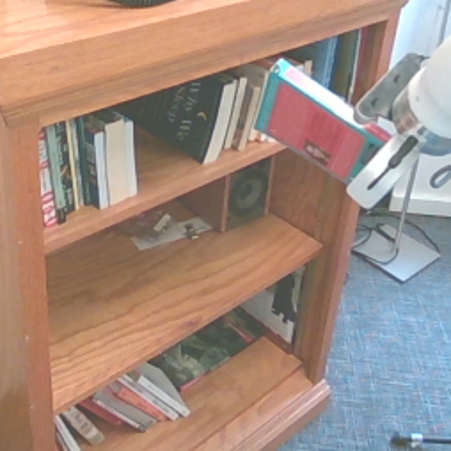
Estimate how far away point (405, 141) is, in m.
0.77
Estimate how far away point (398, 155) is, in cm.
75.7
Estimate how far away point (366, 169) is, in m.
0.78
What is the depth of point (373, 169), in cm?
77.2
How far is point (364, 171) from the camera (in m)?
0.78
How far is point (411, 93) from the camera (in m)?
0.74
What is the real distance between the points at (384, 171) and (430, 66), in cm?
12.2
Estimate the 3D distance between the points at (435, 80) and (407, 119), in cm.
7.7
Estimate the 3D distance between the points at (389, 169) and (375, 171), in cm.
2.3
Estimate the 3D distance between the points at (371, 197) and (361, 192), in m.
0.01
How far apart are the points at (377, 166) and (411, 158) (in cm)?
3.9
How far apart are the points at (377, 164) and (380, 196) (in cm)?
3.8
